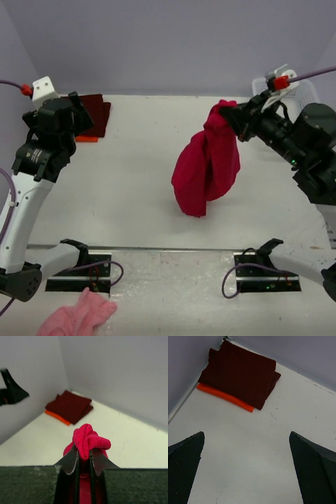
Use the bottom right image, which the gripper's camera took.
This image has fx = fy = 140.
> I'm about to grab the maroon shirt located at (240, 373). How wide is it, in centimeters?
27.7 centimeters
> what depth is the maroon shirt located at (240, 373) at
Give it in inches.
20.7 inches
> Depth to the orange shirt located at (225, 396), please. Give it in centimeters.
51.2 centimeters
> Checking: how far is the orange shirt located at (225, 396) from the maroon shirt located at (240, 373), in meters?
0.103 meters
